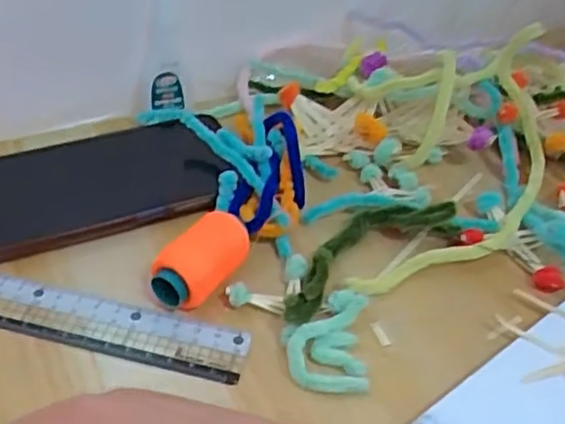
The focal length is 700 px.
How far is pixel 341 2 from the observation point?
0.471 m

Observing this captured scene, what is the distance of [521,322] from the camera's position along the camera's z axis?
0.341m

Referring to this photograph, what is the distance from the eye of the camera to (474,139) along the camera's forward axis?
1.373ft

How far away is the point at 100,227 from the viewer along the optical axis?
0.360 metres

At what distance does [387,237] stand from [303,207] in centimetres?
4.8

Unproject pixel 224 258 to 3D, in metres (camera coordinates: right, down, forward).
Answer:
(-0.028, 0.022, 0.334)

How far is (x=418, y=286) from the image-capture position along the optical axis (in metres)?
0.353

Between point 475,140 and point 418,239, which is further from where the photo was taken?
point 475,140

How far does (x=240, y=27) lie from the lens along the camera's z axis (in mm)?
441

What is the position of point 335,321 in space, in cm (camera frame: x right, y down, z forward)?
(2.4, 5.0, 32.5)

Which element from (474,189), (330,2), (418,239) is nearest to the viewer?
(418,239)

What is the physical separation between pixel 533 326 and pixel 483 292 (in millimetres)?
29

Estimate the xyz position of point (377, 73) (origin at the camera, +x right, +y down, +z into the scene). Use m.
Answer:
(0.060, -0.087, 0.447)

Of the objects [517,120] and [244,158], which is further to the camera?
[517,120]

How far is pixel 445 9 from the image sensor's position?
22.59 inches

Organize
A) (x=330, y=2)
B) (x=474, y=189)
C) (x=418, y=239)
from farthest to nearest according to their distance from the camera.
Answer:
(x=330, y=2) > (x=474, y=189) > (x=418, y=239)

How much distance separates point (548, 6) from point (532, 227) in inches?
13.13

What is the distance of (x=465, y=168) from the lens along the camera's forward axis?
434 millimetres

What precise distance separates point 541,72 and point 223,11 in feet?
0.759

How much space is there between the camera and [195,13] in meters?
0.406

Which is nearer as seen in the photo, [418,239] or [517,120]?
[418,239]

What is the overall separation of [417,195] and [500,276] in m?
0.066

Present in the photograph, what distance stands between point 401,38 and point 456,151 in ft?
0.310
